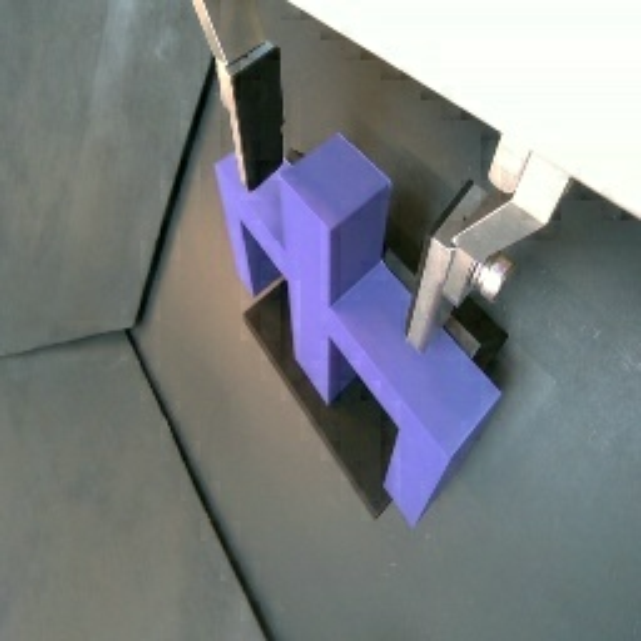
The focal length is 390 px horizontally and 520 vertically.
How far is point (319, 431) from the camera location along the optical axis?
213 mm

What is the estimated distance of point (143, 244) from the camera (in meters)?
0.36

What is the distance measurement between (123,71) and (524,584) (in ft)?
1.22

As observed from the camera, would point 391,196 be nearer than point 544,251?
No

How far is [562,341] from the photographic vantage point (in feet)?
0.57

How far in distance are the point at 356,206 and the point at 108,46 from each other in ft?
0.90

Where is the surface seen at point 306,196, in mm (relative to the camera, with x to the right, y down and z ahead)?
(-2, -34, 141)

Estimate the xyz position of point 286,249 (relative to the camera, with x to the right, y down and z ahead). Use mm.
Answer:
(-12, -23, 171)

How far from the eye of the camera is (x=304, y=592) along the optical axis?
270 mm

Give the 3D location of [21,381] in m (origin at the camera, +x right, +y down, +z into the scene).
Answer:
(-0.294, 0.047, 0.389)

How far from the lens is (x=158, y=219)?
35.0 centimetres

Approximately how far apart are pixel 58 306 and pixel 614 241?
0.44 m

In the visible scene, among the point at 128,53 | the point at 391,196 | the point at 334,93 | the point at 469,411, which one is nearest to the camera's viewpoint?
the point at 469,411

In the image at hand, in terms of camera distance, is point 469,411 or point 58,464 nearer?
point 469,411

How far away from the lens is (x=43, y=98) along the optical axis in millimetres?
318

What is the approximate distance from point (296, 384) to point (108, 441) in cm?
23.0

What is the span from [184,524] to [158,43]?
0.948ft

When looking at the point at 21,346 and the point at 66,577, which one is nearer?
the point at 66,577

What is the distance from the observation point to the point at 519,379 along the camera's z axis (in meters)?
0.18

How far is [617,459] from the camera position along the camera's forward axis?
0.16 meters

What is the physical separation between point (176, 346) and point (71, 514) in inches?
5.38

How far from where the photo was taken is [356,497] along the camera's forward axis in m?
0.24

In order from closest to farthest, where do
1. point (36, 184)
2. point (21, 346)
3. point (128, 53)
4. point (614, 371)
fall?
point (614, 371) → point (128, 53) → point (36, 184) → point (21, 346)
